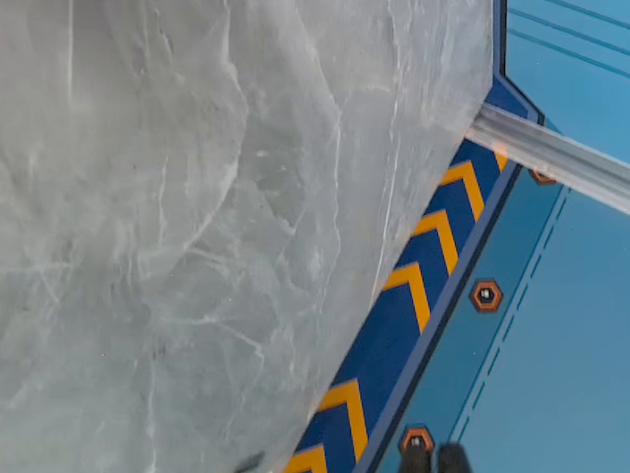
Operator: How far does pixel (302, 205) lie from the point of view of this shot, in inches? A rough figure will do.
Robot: 16in
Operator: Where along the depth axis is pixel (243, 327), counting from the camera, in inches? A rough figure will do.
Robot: 16in
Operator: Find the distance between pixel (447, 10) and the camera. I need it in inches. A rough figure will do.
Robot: 18in
